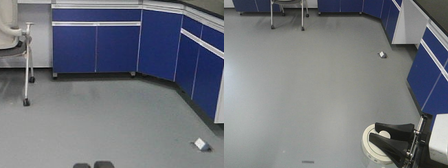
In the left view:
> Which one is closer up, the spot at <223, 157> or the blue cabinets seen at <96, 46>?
Should be the spot at <223, 157>.
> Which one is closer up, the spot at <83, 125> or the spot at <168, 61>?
Should be the spot at <83, 125>.
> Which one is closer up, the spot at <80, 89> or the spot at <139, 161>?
Should be the spot at <139, 161>.
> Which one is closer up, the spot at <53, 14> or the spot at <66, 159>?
Should be the spot at <66, 159>.
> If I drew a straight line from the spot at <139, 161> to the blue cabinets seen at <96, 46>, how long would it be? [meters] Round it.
approx 1.4 meters
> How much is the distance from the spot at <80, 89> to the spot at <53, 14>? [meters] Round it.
The distance is about 0.7 meters.
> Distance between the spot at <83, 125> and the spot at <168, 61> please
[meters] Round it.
1.0 meters or so.
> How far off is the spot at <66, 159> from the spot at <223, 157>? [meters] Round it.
I get 0.9 meters.
